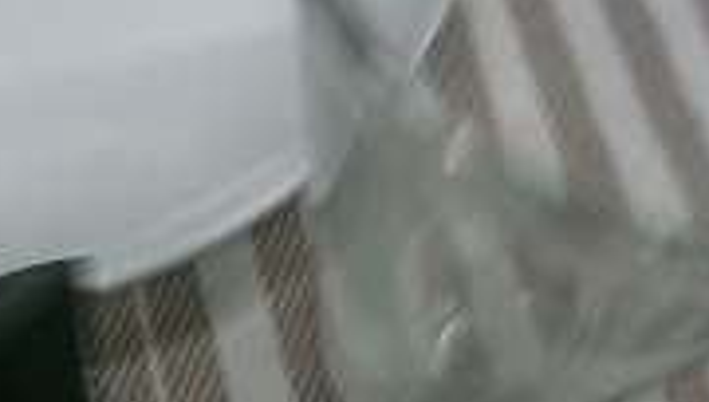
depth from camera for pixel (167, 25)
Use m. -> Pixel (167, 25) sits 0.189 m from the camera.
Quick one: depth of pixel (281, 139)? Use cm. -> The distance from the camera to pixel (281, 139) is 16.5 cm.
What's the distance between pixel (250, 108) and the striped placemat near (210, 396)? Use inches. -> The distance separating pixel (250, 108) and the striped placemat near (210, 396) is roughly 2.3 in.
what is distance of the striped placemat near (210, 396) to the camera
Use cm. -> The striped placemat near (210, 396) lies at roughly 15.7 cm from the camera.
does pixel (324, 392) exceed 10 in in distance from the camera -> no
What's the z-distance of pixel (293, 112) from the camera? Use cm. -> In camera coordinates, pixel (293, 112) has a depth of 17.0 cm.
